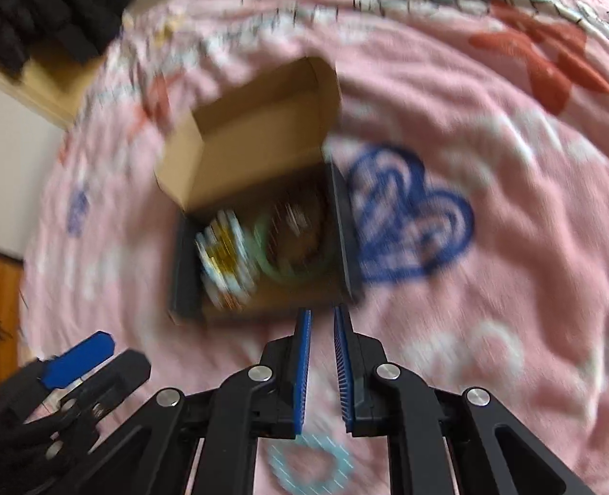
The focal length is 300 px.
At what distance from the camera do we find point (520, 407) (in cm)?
12.9

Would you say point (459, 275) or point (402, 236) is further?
point (402, 236)

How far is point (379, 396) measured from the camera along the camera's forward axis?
74 mm

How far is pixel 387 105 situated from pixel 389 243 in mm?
114

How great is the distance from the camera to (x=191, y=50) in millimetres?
400

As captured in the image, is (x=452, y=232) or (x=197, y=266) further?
(x=197, y=266)

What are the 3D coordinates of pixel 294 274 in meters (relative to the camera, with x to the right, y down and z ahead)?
(-0.007, 0.020, 0.218)

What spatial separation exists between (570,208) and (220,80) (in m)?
0.40

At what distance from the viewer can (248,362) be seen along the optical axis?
8.69 inches

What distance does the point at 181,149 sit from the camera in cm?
27.4

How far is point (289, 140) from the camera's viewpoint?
0.23 metres

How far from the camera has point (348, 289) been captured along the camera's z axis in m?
0.17

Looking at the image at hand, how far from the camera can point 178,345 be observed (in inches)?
9.78

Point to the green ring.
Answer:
[294, 270]

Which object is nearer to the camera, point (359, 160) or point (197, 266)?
point (359, 160)

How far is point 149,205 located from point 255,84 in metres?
0.19

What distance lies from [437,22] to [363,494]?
431mm

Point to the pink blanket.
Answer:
[530, 308]

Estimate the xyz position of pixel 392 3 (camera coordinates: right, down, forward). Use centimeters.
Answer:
(10.0, -28.8, 25.0)

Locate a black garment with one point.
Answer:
(40, 4)
